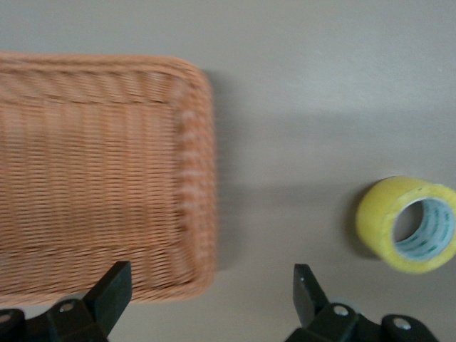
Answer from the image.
- if the tape stays where it is, does the gripper have to go left to line up with it? Return a boolean.
- False
- To back off from the basket at 108,163, should the gripper slide right or left?
- Right.
- which vertical way in the frame should the gripper move to stay clear of the basket at 108,163?
- Down.
- With the tape as the fixed target, is the basket at 108,163 moved down or up in the image?
- Down.
